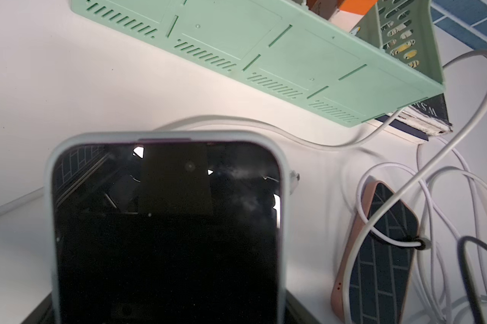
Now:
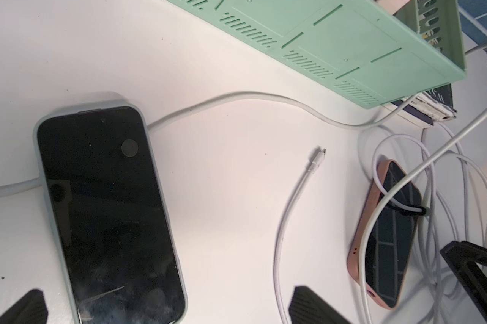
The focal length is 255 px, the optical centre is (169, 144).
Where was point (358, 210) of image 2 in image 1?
[342, 240]
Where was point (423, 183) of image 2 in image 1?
[420, 205]
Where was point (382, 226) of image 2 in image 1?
[371, 257]
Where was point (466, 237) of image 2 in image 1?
[479, 262]
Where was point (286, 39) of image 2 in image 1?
[245, 61]
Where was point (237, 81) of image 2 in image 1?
[197, 107]
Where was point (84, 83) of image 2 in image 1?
[25, 120]
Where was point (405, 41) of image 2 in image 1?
[369, 58]
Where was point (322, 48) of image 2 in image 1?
[284, 69]
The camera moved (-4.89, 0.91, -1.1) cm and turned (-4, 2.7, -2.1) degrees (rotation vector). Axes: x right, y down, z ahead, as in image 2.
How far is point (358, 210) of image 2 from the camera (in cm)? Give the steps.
Match in image 1: (342, 240)
Lens distortion: small, but non-square pixels can throw off triangulation
Depth ≈ 28.0 cm
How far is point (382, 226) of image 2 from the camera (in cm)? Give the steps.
Match in image 1: (371, 257)
Lens distortion: small, but non-square pixels can throw off triangulation
Depth ≈ 27.3 cm
